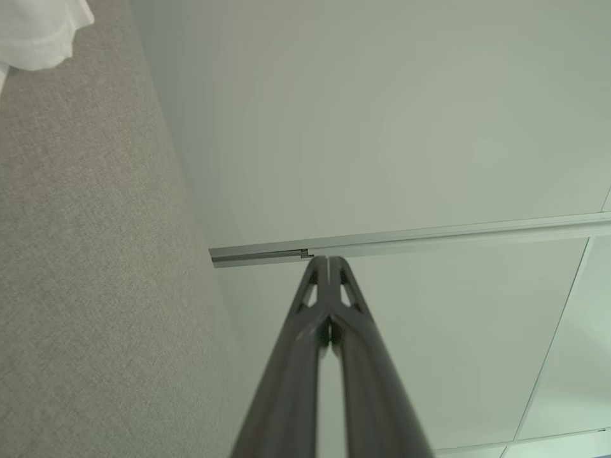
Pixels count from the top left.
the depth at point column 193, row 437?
12.2 inches
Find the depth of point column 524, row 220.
28.8 inches
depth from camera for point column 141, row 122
12.5 inches
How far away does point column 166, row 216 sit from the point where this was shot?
13.2 inches
